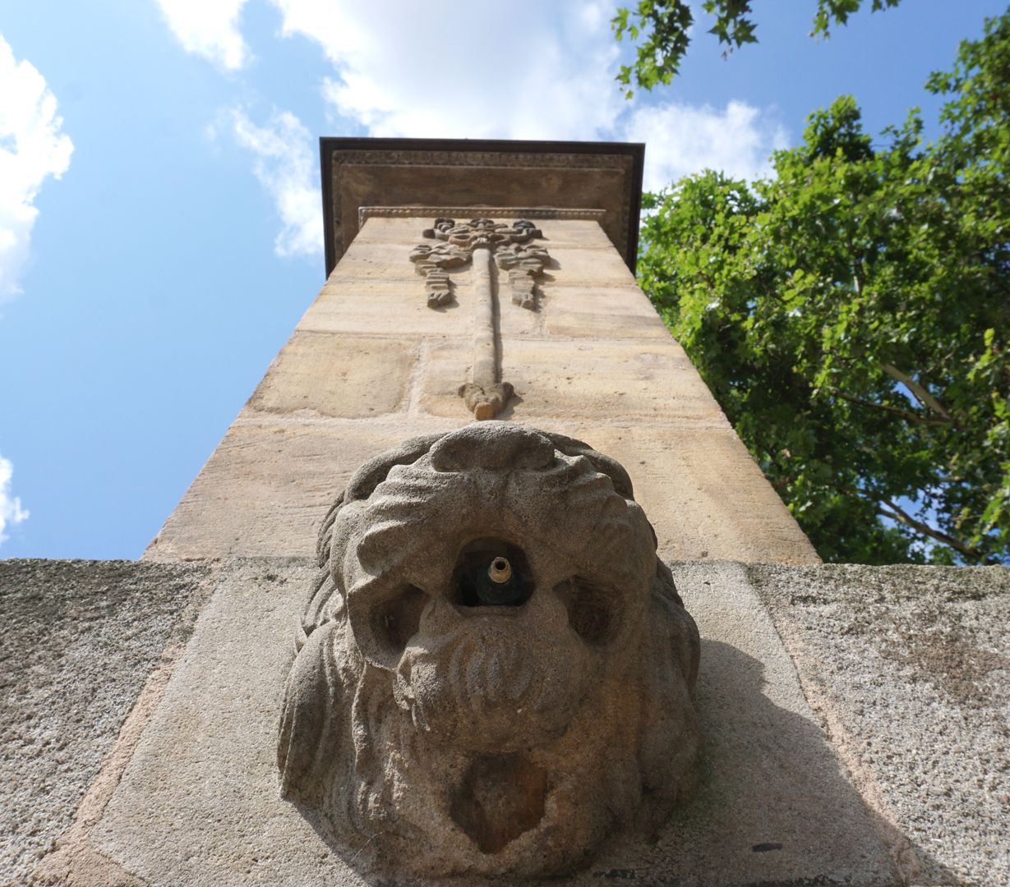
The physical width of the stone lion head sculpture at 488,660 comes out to 0.400 metres.
